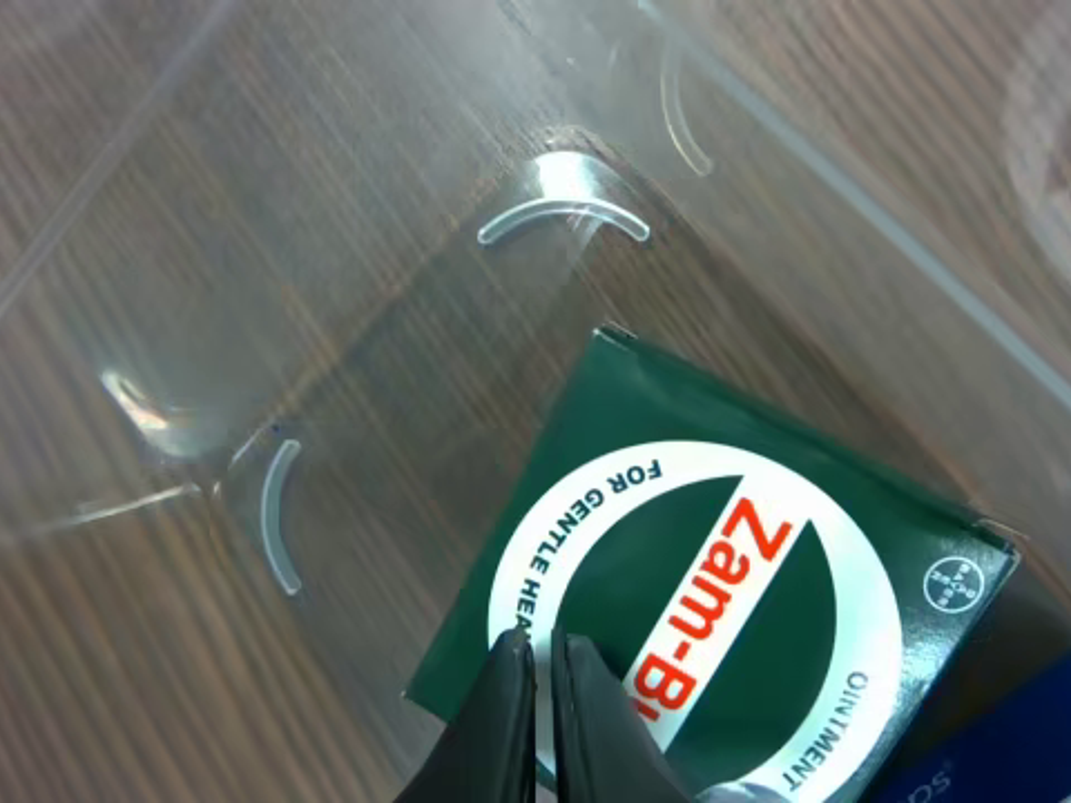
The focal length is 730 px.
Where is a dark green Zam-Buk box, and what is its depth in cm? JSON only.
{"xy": [773, 581], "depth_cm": 9.3}
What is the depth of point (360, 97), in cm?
14.0
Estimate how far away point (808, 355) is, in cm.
12.4
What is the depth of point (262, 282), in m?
0.15
